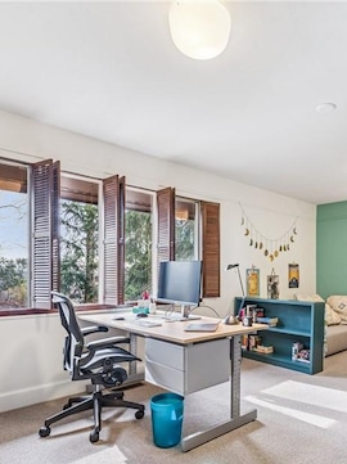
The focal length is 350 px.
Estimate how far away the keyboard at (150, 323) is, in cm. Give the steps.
Opposite edges: (135, 320), (162, 324)
Real span ~ 22.3 cm
Apparent span = sqrt((162 - 135)**2 + (324 - 320)**2) = 27 px
Distance from the camera = focal length * real span / apparent span = 350 * 22.3 / 27 = 289.1 cm
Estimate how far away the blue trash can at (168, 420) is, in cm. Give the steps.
Opposite edges: (166, 392), (166, 448)
Real span ~ 37.4 cm
Apparent span = 448 - 392 = 56 px
Distance from the camera = focal length * real span / apparent span = 350 * 37.4 / 56 = 233.8 cm
